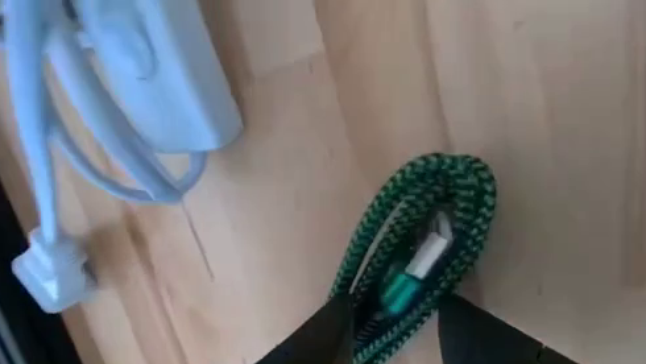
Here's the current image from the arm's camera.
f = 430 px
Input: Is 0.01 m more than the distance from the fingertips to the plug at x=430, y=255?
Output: No.
